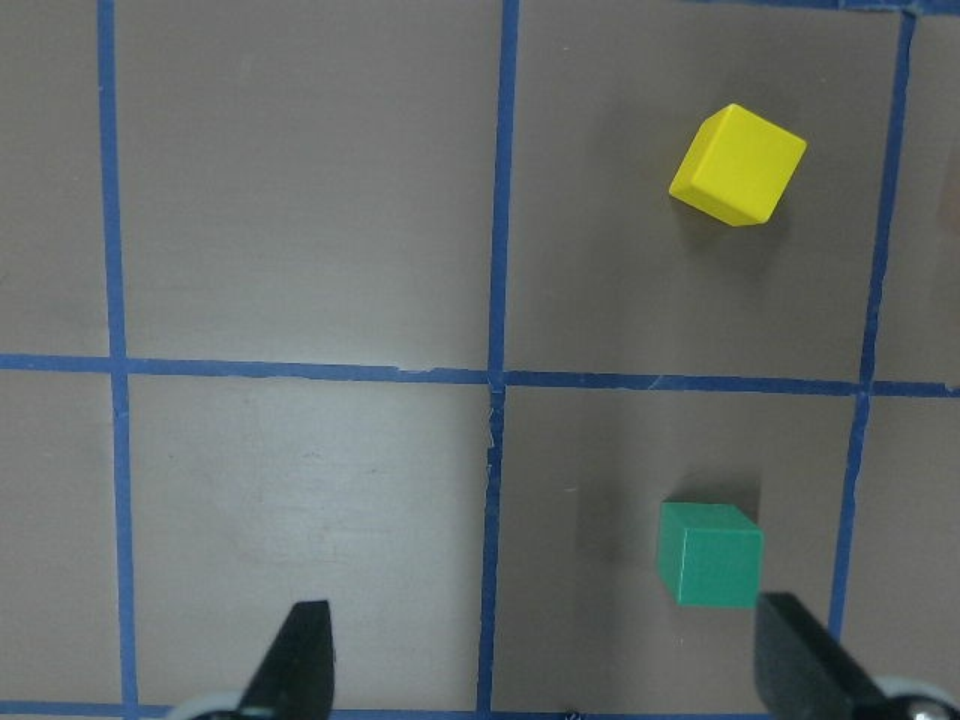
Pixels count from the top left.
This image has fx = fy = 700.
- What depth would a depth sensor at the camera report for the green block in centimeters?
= 41.8
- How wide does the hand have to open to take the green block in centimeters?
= 6.3
